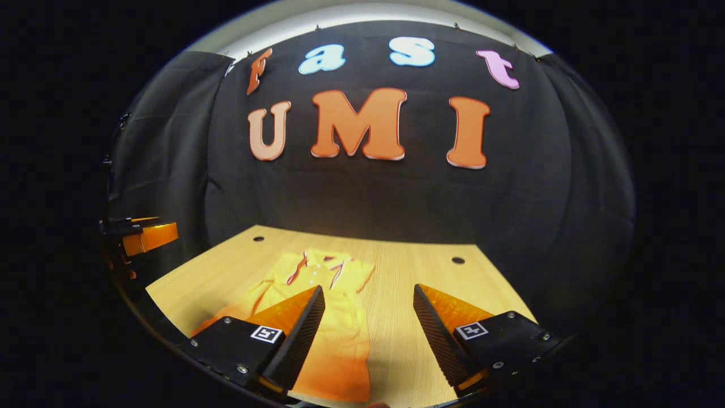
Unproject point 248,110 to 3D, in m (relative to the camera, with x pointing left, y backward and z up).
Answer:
(0.556, -0.623, 0.539)

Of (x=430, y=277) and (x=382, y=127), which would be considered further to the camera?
(x=382, y=127)

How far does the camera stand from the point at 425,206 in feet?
2.17

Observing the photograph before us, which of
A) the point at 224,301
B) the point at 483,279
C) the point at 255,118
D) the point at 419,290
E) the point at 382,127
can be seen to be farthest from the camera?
the point at 255,118

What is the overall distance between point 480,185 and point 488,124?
0.27m

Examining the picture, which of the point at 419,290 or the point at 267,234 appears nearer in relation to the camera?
the point at 419,290

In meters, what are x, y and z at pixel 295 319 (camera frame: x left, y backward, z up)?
(0.041, -0.085, -0.076)

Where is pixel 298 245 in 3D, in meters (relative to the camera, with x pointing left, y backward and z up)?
(0.257, -0.665, -0.165)

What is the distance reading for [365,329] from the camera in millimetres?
286

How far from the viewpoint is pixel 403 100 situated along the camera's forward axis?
51.9cm

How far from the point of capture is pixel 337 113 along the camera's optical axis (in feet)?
1.90

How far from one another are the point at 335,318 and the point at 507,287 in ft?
1.62

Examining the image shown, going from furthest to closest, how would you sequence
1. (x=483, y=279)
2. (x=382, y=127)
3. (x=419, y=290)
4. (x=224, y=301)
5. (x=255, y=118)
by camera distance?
(x=255, y=118) > (x=382, y=127) > (x=483, y=279) > (x=224, y=301) > (x=419, y=290)

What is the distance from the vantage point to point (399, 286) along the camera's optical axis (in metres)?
0.44

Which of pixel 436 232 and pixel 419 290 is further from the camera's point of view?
pixel 436 232

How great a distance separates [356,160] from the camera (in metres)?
0.64

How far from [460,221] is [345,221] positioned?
1.558ft

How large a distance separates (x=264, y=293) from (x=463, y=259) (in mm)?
646

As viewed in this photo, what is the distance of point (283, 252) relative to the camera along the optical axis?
58.0cm

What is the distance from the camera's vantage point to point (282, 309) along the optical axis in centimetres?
9.4

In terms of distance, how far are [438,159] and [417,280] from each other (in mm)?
457

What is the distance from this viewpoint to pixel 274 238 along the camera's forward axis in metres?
0.71

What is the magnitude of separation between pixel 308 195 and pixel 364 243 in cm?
31.9
